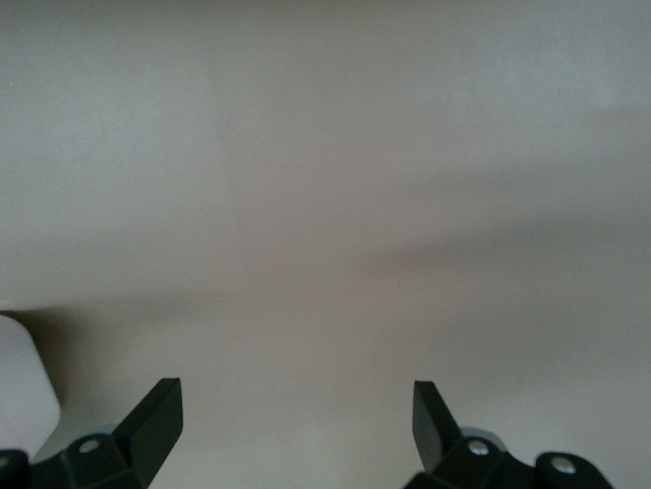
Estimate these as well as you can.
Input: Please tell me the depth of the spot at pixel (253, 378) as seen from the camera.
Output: 57.0 cm
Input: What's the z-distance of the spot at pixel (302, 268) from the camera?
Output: 52.7 cm
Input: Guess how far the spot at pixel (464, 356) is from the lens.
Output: 57.1 cm
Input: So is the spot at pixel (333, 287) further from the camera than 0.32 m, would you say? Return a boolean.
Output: true
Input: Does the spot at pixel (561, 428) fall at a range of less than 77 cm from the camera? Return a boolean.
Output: true
